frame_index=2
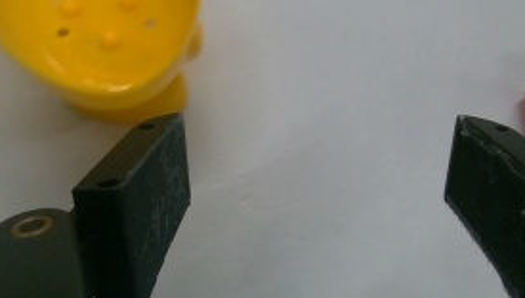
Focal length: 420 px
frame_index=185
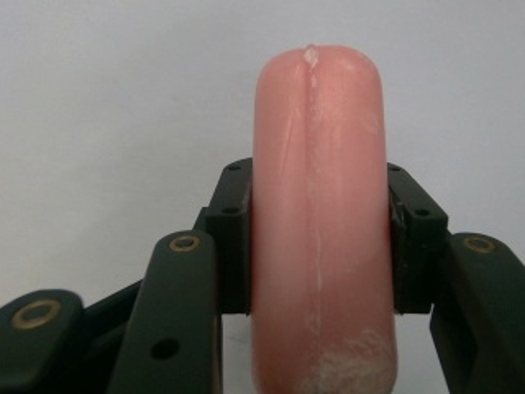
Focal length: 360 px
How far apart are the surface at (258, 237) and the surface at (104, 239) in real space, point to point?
approx. 9.1cm
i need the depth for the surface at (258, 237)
approx. 8.3cm
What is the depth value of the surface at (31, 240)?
approx. 14.9cm
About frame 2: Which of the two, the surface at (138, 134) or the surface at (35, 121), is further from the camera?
the surface at (35, 121)
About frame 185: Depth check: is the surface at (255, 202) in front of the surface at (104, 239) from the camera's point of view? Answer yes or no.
yes
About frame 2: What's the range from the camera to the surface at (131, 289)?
approx. 8.0cm
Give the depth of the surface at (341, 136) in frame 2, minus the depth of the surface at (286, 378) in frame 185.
10.7cm
